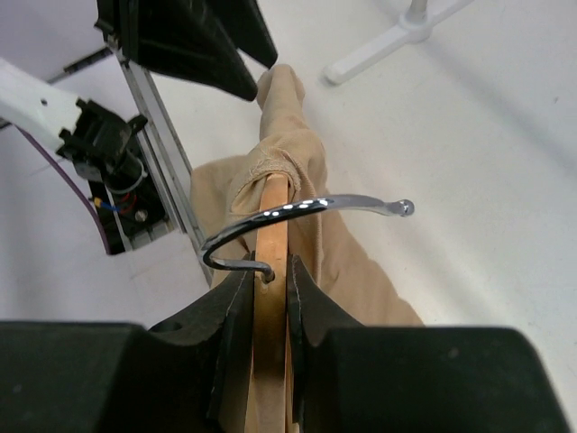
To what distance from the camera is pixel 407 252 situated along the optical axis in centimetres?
46.4

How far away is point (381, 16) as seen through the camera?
0.633 metres

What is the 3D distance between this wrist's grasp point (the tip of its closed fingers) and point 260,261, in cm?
2.2

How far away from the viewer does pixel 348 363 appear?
3.2 cm

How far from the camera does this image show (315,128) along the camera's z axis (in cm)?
56.2

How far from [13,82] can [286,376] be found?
0.457 m

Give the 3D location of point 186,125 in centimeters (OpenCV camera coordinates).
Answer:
(-17.6, -16.4, 60.2)

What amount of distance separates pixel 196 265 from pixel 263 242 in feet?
1.279

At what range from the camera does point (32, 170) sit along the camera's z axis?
2.020 ft

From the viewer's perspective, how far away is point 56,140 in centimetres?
42.0

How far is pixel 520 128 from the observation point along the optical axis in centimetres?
50.9

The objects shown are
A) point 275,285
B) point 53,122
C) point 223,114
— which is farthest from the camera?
point 223,114

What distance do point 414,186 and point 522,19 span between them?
0.369 meters

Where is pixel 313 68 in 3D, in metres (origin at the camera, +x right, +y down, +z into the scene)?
(0.042, -0.267, 0.611)

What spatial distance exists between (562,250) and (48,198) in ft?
2.508

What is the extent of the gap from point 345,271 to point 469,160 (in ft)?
0.810

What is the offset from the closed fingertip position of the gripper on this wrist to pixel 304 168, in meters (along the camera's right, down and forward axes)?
(0.015, -0.045, 0.042)

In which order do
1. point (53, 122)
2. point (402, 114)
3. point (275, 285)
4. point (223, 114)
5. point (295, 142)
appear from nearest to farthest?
point (275, 285), point (295, 142), point (53, 122), point (402, 114), point (223, 114)

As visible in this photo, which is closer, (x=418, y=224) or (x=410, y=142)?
(x=418, y=224)

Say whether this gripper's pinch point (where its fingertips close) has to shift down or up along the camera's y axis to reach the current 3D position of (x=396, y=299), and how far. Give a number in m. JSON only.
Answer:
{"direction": "down", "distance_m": 0.081}

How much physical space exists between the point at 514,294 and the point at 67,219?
654mm

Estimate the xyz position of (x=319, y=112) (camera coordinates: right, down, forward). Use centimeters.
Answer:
(5.0, -17.8, 57.3)

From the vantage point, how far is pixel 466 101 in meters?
0.540

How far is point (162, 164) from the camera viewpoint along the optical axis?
0.584 metres

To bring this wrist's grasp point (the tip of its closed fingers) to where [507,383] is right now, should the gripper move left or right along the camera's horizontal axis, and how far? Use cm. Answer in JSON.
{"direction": "right", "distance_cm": 2.6}

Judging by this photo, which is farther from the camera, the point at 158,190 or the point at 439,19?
the point at 439,19

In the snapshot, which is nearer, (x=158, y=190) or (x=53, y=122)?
(x=53, y=122)
